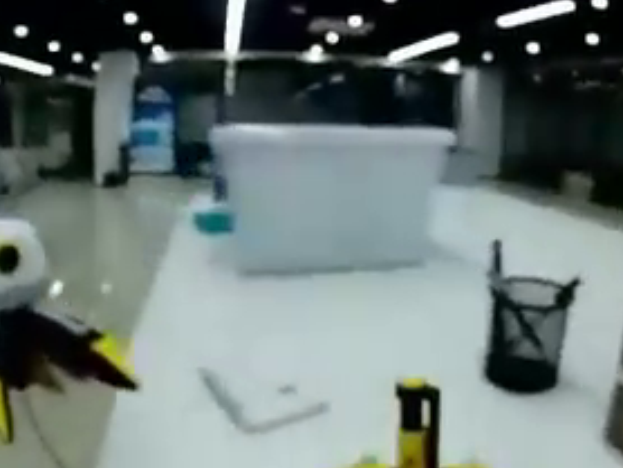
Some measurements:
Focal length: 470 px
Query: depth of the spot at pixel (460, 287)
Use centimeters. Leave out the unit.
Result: 71.3
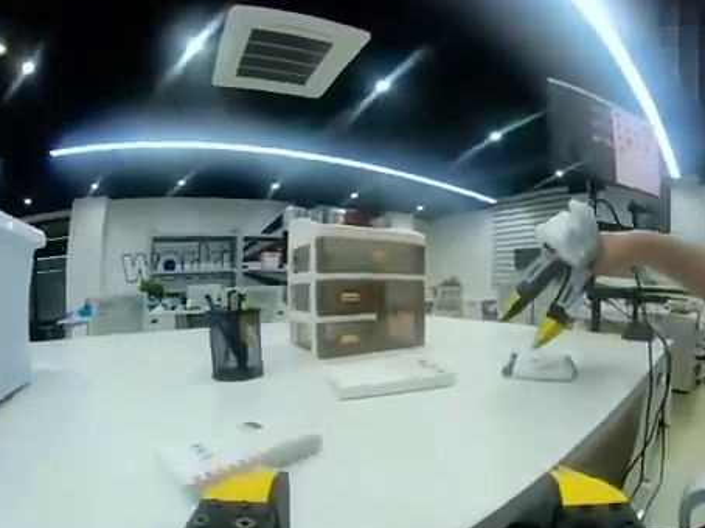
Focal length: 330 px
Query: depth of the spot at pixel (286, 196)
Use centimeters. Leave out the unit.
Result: 580.8
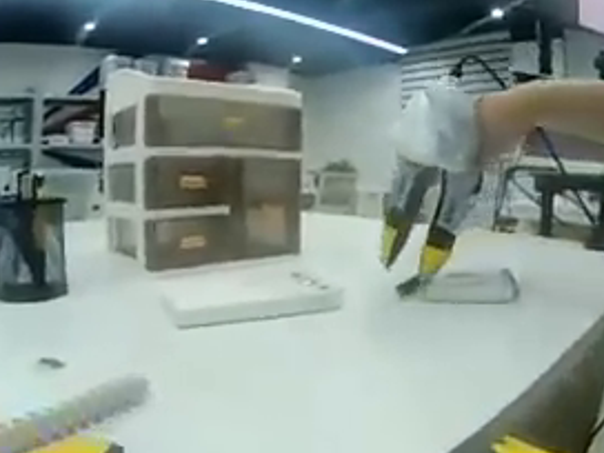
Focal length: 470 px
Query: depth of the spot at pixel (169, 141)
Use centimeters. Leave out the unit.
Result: 50.0
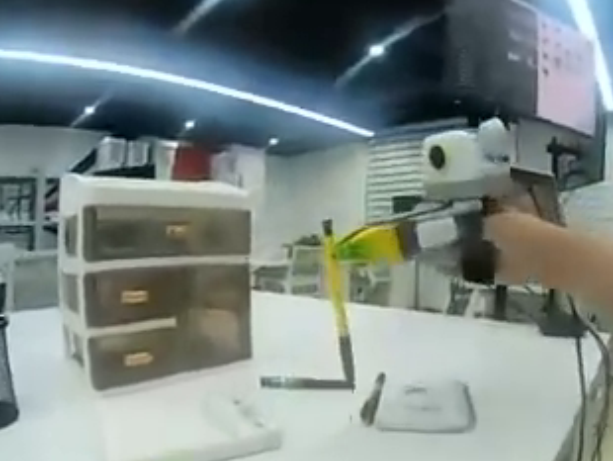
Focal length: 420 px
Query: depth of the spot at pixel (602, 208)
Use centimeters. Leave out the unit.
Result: 390.2
